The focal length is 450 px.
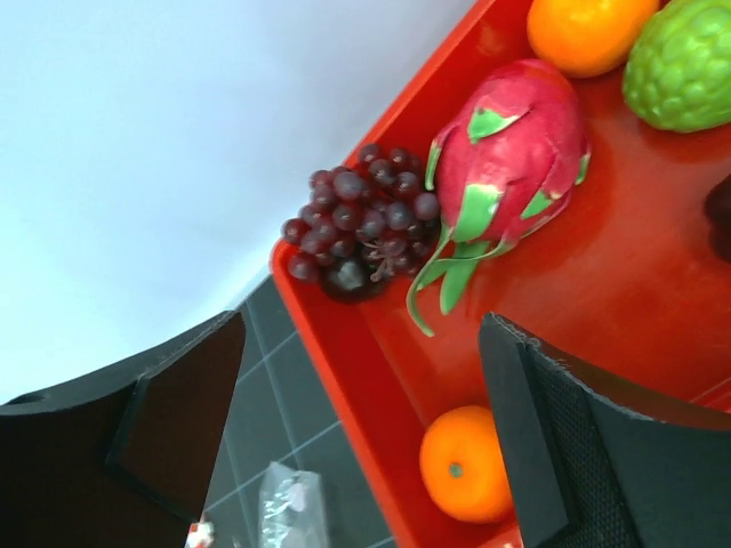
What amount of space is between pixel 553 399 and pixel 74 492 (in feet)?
0.285

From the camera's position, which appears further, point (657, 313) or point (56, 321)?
point (56, 321)

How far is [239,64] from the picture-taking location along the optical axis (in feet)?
1.074

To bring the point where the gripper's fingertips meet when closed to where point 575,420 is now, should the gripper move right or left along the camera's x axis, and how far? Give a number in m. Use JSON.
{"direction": "right", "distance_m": 0.042}

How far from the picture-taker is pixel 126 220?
405mm

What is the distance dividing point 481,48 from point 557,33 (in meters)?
0.053

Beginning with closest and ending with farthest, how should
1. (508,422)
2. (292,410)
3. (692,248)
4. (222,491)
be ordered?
(508,422) → (692,248) → (292,410) → (222,491)

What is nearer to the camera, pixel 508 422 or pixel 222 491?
pixel 508 422

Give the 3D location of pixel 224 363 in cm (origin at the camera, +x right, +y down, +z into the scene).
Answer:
(-4.2, 2.7, 13.2)

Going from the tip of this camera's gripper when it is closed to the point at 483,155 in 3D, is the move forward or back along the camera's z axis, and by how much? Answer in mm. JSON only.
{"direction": "forward", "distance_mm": 121}

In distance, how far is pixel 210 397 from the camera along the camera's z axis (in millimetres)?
121

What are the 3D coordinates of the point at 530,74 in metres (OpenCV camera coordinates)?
(0.103, -0.125, 0.279)

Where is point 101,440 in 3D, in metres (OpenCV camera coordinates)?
(-0.043, 0.027, 0.072)

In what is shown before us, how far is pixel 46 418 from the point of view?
0.060 meters

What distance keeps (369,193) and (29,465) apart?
0.284m

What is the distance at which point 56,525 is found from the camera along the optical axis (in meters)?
0.066

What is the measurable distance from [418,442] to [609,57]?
0.985ft

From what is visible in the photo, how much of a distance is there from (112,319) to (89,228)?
0.512ft

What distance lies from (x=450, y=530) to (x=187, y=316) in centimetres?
40.6

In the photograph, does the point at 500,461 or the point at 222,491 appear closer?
the point at 500,461

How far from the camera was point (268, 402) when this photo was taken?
492mm

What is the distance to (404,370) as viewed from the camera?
0.384 metres

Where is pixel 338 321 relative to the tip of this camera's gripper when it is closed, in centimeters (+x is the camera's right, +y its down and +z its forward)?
(-2.2, 2.3, 23.6)

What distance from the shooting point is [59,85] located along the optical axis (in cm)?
29.2

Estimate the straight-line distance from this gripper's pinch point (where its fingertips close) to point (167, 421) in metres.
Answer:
0.069

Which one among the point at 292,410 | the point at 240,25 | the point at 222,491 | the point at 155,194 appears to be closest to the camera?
the point at 240,25

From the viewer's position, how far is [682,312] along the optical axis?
269 millimetres
